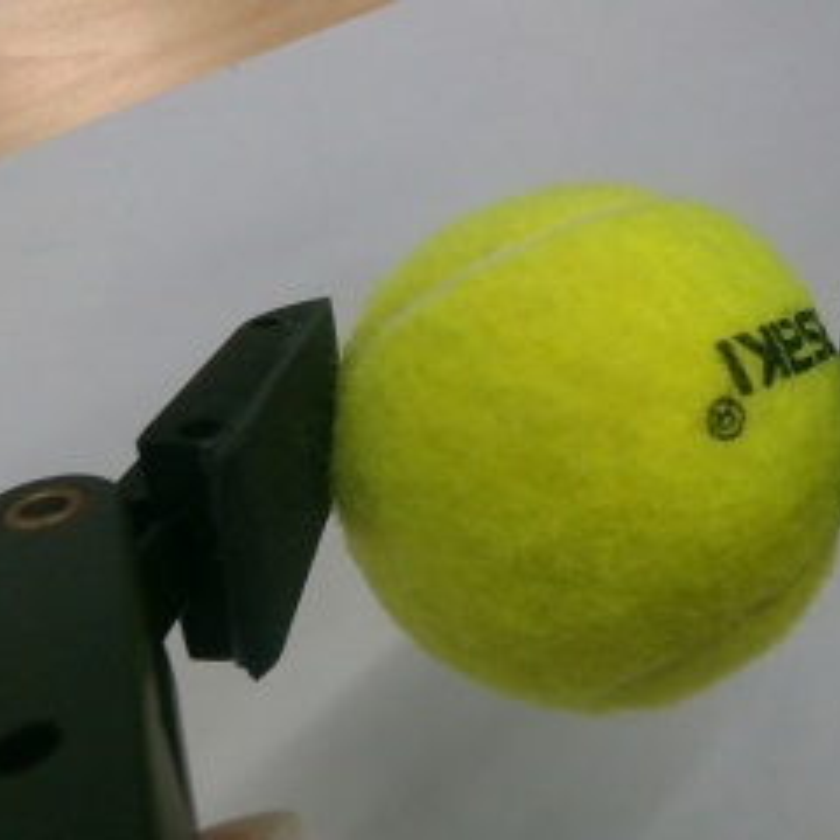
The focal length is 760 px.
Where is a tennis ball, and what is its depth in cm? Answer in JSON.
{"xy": [596, 428], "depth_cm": 8.3}
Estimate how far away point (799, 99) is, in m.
0.297
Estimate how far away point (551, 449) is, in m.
0.084
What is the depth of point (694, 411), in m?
0.084
